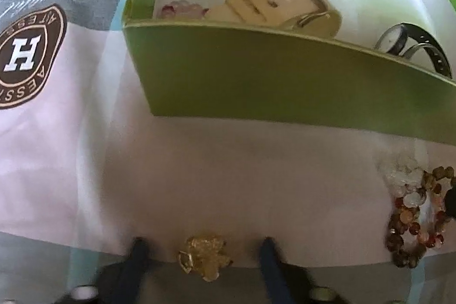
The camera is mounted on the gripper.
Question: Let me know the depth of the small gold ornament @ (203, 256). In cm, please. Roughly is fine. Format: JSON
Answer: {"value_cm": 11}

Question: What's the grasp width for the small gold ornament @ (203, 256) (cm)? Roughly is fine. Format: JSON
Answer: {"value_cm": 2}

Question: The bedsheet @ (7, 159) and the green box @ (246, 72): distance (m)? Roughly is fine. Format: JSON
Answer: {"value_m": 0.14}

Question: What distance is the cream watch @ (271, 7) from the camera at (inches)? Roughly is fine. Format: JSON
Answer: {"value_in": 3}

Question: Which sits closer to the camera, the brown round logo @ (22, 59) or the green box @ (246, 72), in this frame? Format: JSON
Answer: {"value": "green box"}

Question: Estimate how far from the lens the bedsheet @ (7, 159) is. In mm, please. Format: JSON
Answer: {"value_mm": 125}

